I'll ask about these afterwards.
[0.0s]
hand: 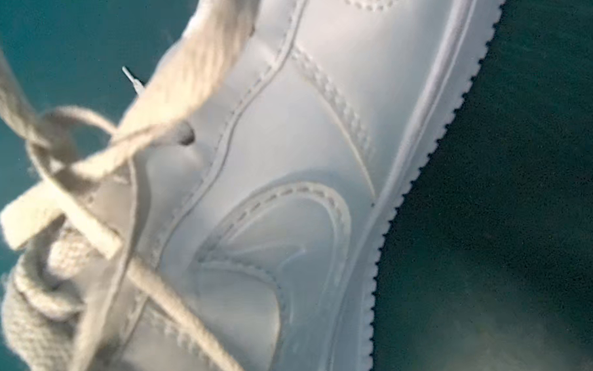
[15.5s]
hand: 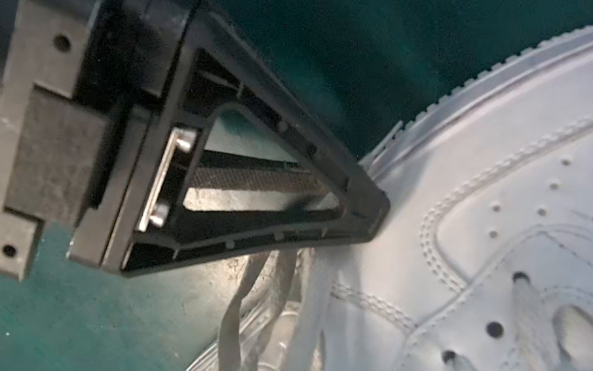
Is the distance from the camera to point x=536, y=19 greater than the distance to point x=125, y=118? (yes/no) Yes.
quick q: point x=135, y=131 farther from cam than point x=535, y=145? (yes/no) No.
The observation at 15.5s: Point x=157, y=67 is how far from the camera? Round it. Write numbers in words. Ten centimetres.
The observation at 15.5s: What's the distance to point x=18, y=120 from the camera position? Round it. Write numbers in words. Eight centimetres.
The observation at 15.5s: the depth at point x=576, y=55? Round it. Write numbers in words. Thirteen centimetres.
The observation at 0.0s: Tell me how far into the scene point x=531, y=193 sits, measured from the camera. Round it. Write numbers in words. Thirteen centimetres.
